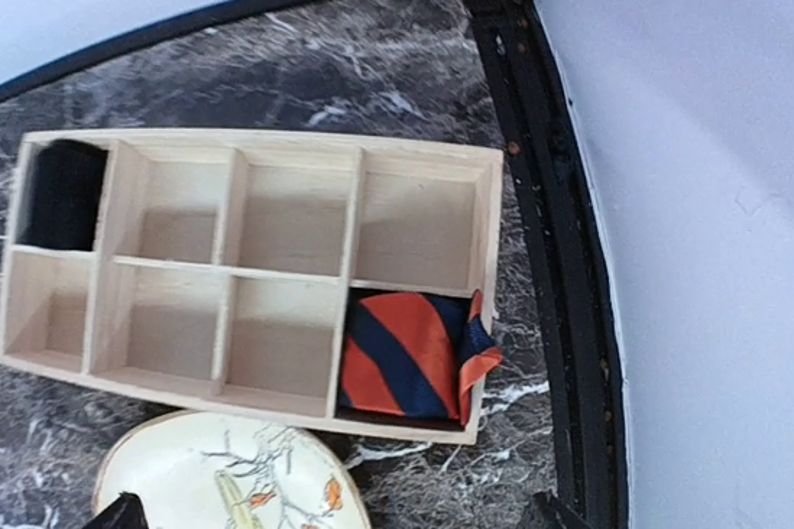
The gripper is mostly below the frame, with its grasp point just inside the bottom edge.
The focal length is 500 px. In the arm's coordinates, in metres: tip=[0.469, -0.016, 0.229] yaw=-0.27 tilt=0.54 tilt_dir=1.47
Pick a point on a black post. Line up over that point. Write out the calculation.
Black post: at (564, 217)
Going straight down, the gripper lands at: (366, 407)
Error right in the picture ≈ 0.135 m
Error up in the picture ≈ 0.111 m
Picture right, in the arm's axes = (cos(yaw), sin(yaw)) = (cos(-0.27), sin(-0.27)) = (0.964, -0.267)
Picture up, in the arm's axes = (-sin(yaw), cos(yaw)) = (0.267, 0.964)
Move = error right × picture right + error up × picture up = 0.135 × (0.964, -0.267) + 0.111 × (0.267, 0.964) = (0.160, 0.071) m
Goal = tip + move = (0.469, -0.016) + (0.160, 0.071) = (0.629, 0.055) m
Length of the move = √(0.160² + 0.071²) = 0.175 m
Already lined up (within 0.02 m)? 0.175 ≥ 0.02, so no
